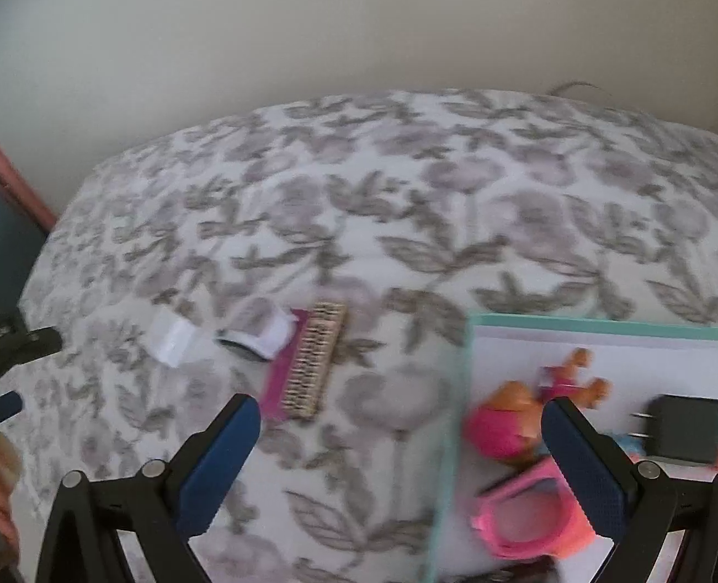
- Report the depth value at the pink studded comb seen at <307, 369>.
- Around 22 cm.
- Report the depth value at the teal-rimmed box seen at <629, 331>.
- Around 16 cm.
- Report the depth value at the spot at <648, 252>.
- Around 20 cm.
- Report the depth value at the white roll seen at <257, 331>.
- Around 23 cm.
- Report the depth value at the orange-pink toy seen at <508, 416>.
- Around 15 cm.
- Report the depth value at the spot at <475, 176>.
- Around 28 cm.
